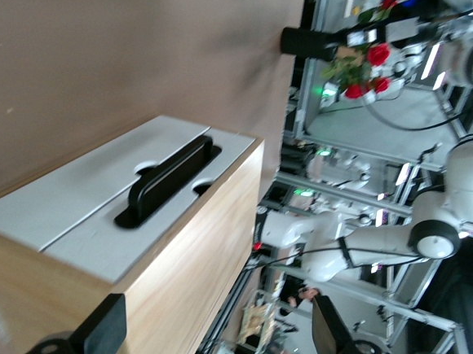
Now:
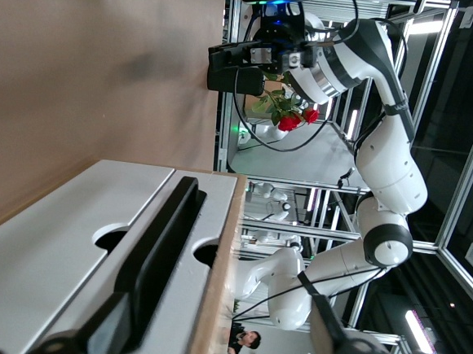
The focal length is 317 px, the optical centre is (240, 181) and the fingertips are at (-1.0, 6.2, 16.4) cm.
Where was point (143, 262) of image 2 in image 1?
[146, 184]
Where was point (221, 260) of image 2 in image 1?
[207, 194]
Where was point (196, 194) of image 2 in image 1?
[211, 148]
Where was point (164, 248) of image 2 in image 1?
[168, 180]
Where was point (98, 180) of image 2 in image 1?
[152, 130]
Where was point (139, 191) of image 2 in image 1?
[175, 141]
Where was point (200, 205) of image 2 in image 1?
[214, 156]
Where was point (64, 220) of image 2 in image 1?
[121, 155]
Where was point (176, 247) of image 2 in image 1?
[181, 181]
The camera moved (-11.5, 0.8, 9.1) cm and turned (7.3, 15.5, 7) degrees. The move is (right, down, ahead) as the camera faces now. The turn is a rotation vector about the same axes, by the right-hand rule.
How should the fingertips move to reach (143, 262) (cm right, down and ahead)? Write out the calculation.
Same point in image 1: (146, 184)
Lens distortion: small
With the camera's turn undone = (146, 184) rotated by (-7.3, -15.5, -7) degrees = (44, 247)
Shift in x = 44 − 143 = -99 px
Pixels from centre = 44 − 240 = -196 px
Depth = (focal length × move right − pixels from centre × move ahead) ÷ shift = (317 × (-11.5) − (-196) × 9.1) ÷ (-99) = (-3645.5 − (-1783.6)) ÷ (-99) = -1861.9 ÷ (-99) = 18.8 cm
Right of the camera = (x − centre x) × depth ÷ focal length = (143 − 240) × 18.8 ÷ 317 = -5.8 cm
Down from the camera = (y − centre y) × depth ÷ focal length = (262 − 181) × 18.8 ÷ 317 = 4.8 cm
From the fingertips = (right, down, depth) − fingertips = (-5.8, 4.8, 18.8) − (-1.0, 6.2, 16.4) = (-4.8, -1.4, 2.4) cm
Between the fingers? no
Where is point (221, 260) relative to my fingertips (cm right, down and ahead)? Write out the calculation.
Same point in image 1: (207, 194)
Lens distortion: small
With the camera's turn undone = (207, 194) rotated by (-7.3, -15.5, -7) degrees = (119, 247)
Shift in x = 119 − 221 = -102 px
Pixels from centre = 119 − 240 = -121 px
Depth = (focal length × move right − pixels from centre × move ahead) ÷ shift = (317 × (-11.5) − (-121) × 9.1) ÷ (-102) = (-3645.5 − (-1101.1)) ÷ (-102) = -2544.4 ÷ (-102) = 24.9 cm
Right of the camera = (x − centre x) × depth ÷ focal length = (221 − 240) × 24.9 ÷ 317 = -1.5 cm
Down from the camera = (y − centre y) × depth ÷ focal length = (260 − 181) × 24.9 ÷ 317 = 6.2 cm
From the fingertips = (right, down, depth) − fingertips = (-1.5, 6.2, 24.9) − (-1.0, 6.2, 16.4) = (-0.5, 0.0, 8.5) cm
Between the fingers? no
